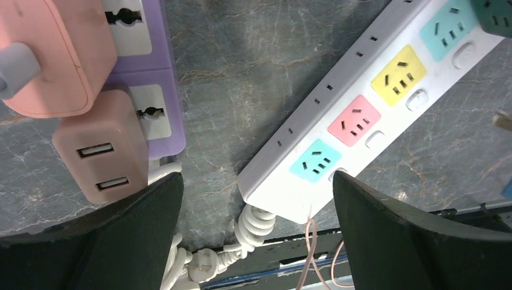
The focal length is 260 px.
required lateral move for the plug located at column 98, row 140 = left
